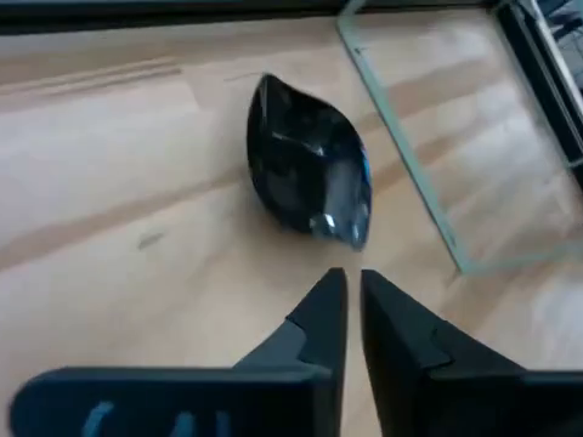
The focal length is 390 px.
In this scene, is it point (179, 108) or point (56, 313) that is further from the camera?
point (179, 108)

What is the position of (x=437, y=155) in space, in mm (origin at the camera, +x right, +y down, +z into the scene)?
(127, -54, 332)

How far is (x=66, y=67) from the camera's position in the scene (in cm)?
18.7

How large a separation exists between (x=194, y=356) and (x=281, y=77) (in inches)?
6.95

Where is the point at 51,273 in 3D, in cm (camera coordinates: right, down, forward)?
(-9.4, 2.2, 16.2)

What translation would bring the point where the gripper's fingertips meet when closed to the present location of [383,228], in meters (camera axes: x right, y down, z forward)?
(0.045, -0.013, 0.163)

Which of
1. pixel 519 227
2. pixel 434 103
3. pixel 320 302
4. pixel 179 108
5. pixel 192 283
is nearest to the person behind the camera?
pixel 320 302

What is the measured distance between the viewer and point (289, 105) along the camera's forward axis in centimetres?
22.6

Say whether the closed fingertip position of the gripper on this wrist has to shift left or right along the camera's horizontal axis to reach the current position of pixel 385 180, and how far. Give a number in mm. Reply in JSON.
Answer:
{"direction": "right", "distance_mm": 51}

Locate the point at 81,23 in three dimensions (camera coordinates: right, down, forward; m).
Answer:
(-0.100, -0.093, 0.196)

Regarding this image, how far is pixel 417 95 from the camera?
339mm

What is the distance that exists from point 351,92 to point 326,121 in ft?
0.233

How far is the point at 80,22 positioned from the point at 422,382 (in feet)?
0.714

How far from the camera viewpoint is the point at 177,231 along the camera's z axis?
0.639 ft

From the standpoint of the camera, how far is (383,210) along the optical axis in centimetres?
27.6

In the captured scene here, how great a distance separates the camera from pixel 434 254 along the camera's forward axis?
293 mm

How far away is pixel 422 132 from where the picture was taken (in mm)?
329

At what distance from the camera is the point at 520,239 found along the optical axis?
370mm

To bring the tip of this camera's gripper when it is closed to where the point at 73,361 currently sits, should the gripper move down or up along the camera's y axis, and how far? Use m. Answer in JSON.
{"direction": "down", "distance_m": 0.035}

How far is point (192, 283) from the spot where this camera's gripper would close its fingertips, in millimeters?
107

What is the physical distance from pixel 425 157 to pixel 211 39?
188 mm

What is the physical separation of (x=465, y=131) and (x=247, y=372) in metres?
0.389

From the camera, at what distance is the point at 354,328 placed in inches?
9.23

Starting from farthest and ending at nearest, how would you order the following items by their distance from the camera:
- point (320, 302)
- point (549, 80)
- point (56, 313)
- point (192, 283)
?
point (549, 80)
point (192, 283)
point (56, 313)
point (320, 302)

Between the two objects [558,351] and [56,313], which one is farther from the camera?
[558,351]

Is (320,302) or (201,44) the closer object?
(320,302)

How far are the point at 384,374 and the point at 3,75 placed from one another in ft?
0.624
